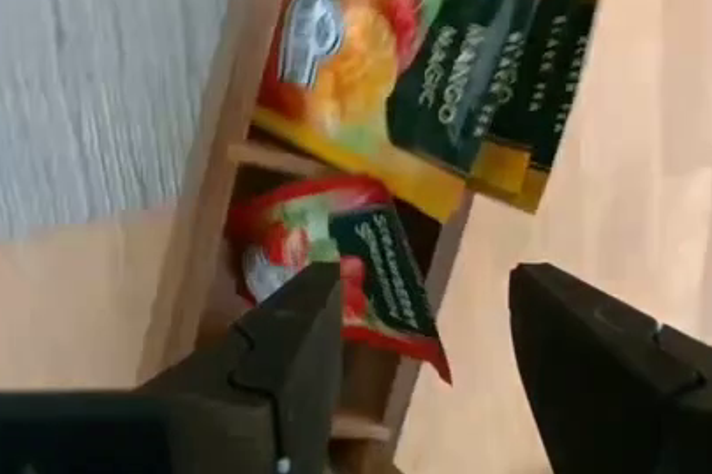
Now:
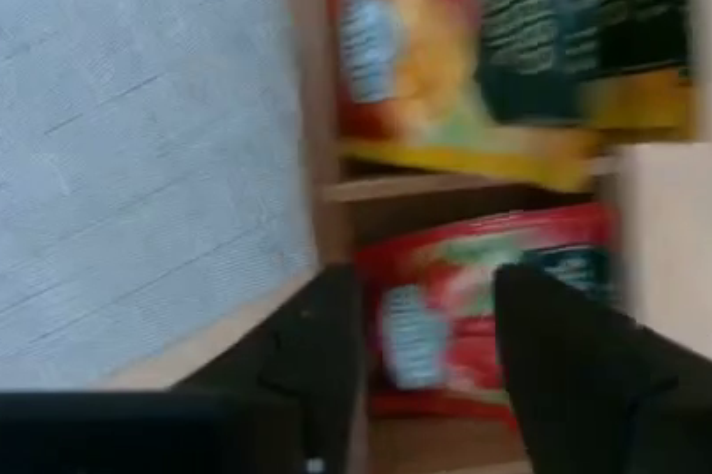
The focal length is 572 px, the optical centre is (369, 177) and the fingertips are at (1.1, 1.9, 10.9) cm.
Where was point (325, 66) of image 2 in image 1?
[267, 36]
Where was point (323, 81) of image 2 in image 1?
[262, 50]
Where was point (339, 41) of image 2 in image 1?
[285, 20]
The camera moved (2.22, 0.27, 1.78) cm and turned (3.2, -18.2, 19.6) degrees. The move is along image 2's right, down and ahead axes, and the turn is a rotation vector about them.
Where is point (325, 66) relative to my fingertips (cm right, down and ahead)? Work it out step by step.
In image 1: (267, 36)
Lens distortion: small
With the camera's turn undone = (267, 36) rotated by (-3.2, 18.2, -19.6) degrees = (412, 82)
Parallax in x = 412 - 325 = 87 px
Pixels from centre = 412 - 369 = 43 px
Depth = (focal length * move right - pixels from centre * move ahead) / parallax = (572 * 2.22 - 43 * 1.78) / 87 = (1269.84 - 76.54) / 87 = 1193.3 / 87 = 13.7 cm
Right of the camera = (x - centre x) * depth / focal length = (325 - 369) * 13.7 / 572 = -1.1 cm
Down from the camera = (y - centre y) * depth / focal length = (66 - 177) * 13.7 / 572 = -2.7 cm
From the fingertips = (right, down, depth) - fingertips = (-1.1, -2.7, 13.7) - (1.1, 1.9, 10.9) = (-2.2, -4.6, 2.8) cm
Is that point where the fingertips would close? no
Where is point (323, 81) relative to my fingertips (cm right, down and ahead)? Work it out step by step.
In image 1: (262, 50)
Lens distortion: small
With the camera's turn undone = (262, 50) rotated by (-3.2, 18.2, -19.6) degrees = (412, 96)
Parallax in x = 412 - 323 = 89 px
Pixels from centre = 412 - 369 = 43 px
Depth = (focal length * move right - pixels from centre * move ahead) / parallax = (572 * 2.22 - 43 * 1.78) / 89 = (1269.84 - 76.54) / 89 = 1193.3 / 89 = 13.4 cm
Right of the camera = (x - centre x) * depth / focal length = (323 - 369) * 13.4 / 572 = -1.1 cm
Down from the camera = (y - centre y) * depth / focal length = (81 - 177) * 13.4 / 572 = -2.2 cm
From the fingertips = (right, down, depth) - fingertips = (-1.1, -2.2, 13.4) - (1.1, 1.9, 10.9) = (-2.2, -4.1, 2.5) cm
Is that point where the fingertips would close? no
